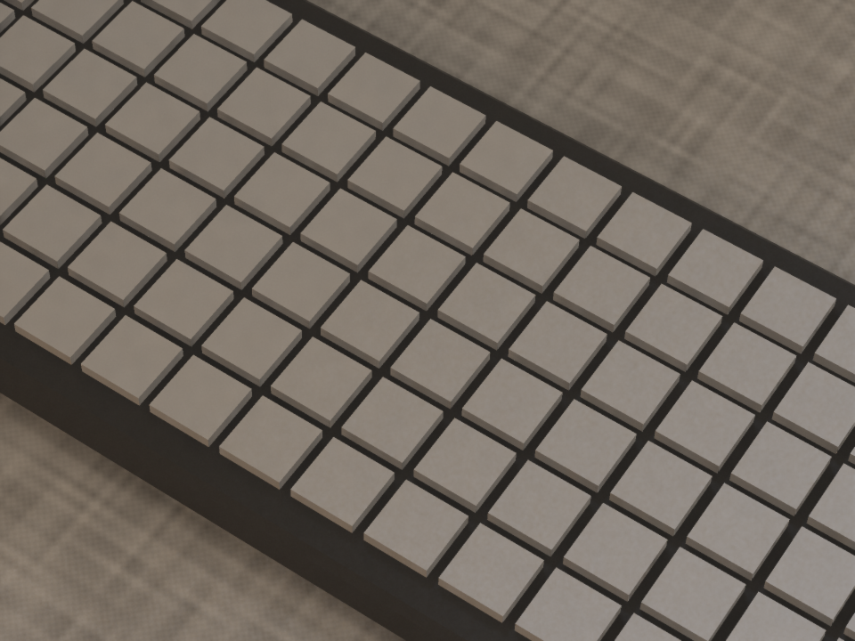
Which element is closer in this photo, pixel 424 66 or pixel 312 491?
pixel 312 491

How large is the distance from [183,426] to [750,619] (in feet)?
0.422

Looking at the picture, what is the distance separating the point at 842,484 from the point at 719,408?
0.104ft

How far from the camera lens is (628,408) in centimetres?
51.7

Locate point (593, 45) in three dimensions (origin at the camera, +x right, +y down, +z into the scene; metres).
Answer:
(0.042, -0.070, 0.600)

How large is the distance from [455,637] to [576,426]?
2.23 inches

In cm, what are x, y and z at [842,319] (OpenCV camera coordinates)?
(9.4, 0.0, 53.2)

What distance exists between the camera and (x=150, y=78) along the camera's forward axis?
1.877 feet

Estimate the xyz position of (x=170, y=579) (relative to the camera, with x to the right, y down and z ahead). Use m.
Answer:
(-0.056, 0.056, 0.509)

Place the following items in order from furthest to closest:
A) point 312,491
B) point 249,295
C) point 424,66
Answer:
point 424,66 → point 249,295 → point 312,491

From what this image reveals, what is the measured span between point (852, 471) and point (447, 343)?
93 millimetres

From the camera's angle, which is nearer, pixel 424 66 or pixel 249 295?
pixel 249 295

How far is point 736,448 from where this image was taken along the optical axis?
515mm

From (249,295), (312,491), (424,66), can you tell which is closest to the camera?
(312,491)

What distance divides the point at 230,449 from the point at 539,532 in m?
0.069

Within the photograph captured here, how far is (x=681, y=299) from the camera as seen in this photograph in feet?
1.752

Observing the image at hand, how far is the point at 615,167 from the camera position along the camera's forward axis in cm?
55.9

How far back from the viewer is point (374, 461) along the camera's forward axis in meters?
0.508

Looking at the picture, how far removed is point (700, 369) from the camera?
20.60 inches

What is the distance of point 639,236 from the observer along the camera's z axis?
1.785ft

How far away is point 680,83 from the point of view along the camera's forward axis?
59.3 centimetres

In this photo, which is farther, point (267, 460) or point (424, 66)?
point (424, 66)

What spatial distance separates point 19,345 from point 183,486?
0.052 meters
